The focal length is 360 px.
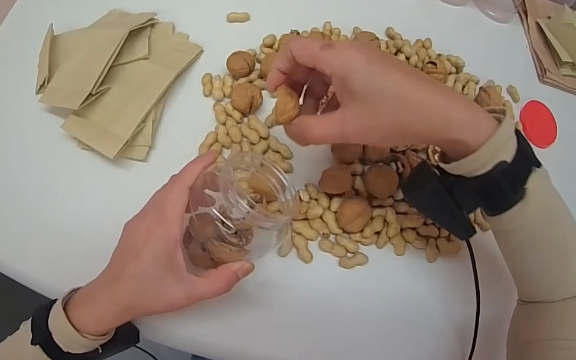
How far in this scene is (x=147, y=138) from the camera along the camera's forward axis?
1.185ft

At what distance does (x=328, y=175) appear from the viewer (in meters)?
0.350

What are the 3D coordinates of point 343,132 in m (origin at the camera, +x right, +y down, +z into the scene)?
(0.035, -0.029, 0.226)

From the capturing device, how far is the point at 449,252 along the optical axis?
0.337 m

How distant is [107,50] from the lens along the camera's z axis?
1.267 feet

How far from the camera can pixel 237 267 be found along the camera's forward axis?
24.9 cm

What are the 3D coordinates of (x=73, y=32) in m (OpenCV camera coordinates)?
(-0.289, -0.200, 0.403)

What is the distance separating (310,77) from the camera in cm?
27.6

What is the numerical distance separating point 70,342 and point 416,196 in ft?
0.925

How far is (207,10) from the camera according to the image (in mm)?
437

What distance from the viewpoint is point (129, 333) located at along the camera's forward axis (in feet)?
0.980

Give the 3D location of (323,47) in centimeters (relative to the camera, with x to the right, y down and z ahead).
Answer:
(2.5, -8.2, 21.9)

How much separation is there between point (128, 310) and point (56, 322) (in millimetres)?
64

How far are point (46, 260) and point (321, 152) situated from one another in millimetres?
318

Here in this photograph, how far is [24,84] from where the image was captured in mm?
372

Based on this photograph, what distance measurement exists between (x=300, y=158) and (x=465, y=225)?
18.4cm
